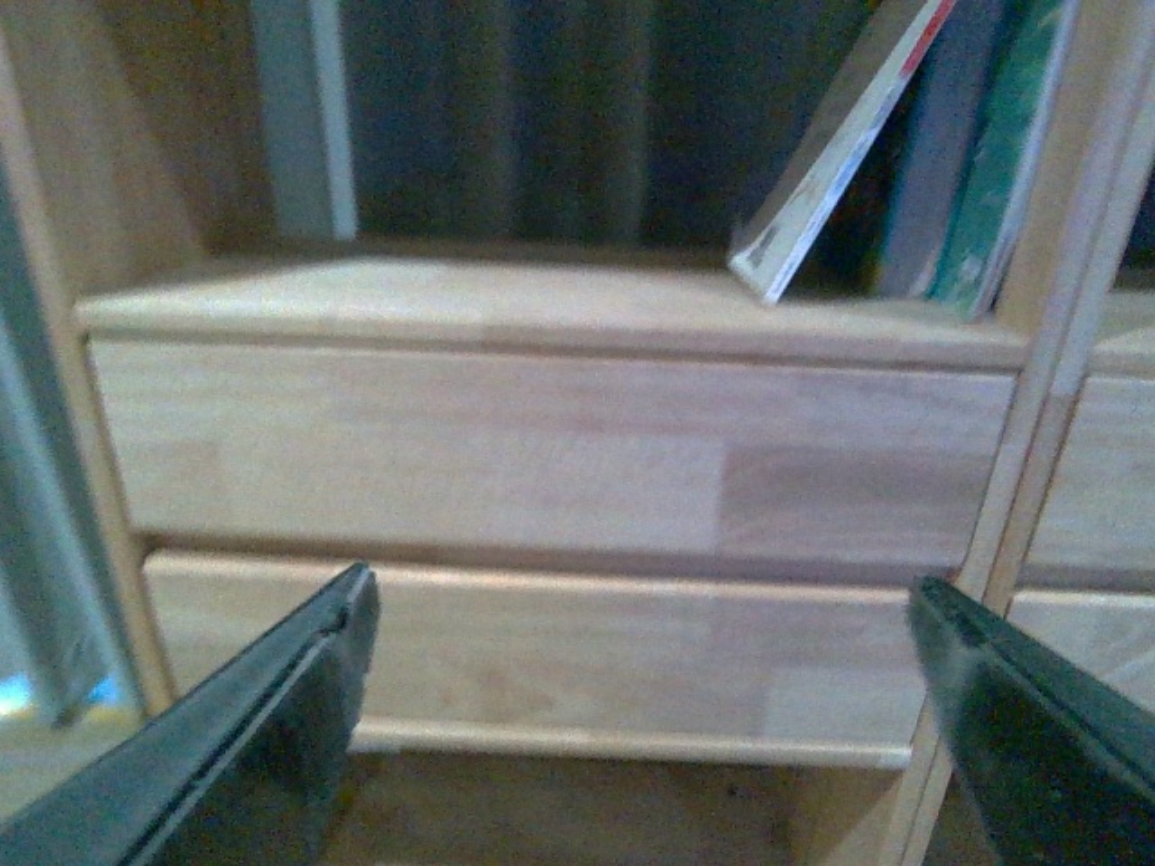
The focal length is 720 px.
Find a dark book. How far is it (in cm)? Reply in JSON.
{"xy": [939, 145], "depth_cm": 44.8}
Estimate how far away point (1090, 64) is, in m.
0.36
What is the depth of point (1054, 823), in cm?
7.5
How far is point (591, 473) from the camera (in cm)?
44.4
